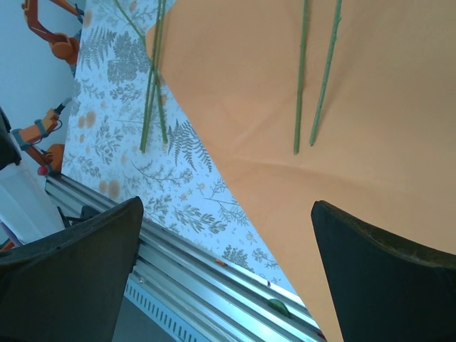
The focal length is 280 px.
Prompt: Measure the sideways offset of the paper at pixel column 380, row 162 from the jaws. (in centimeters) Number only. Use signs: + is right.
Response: +15.8

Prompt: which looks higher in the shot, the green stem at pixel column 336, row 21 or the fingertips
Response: the green stem at pixel column 336, row 21

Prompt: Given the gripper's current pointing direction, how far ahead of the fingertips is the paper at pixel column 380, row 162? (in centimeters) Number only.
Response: 11.1

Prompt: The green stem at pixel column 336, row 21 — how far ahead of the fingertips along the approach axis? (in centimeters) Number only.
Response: 25.4

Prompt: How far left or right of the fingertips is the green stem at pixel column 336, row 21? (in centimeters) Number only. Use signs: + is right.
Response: +12.3

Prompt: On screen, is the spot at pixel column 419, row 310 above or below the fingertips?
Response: below

